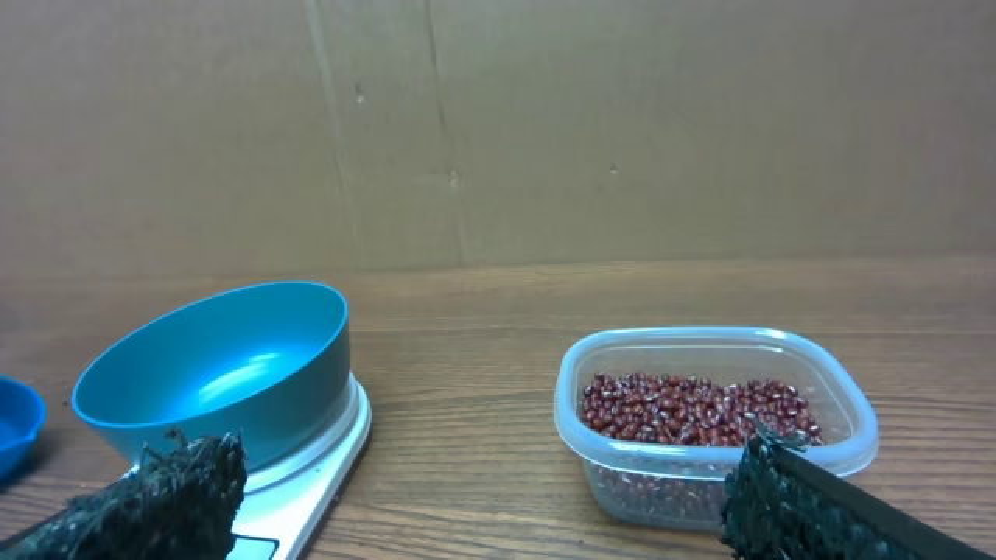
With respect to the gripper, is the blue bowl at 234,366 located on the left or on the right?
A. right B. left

B

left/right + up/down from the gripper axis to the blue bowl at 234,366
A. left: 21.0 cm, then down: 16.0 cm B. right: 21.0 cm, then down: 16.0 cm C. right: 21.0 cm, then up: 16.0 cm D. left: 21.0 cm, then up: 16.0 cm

A

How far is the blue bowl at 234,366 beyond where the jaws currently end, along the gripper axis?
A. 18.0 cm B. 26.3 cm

B

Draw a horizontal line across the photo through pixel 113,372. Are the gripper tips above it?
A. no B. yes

A

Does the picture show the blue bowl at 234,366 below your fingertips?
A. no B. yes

A

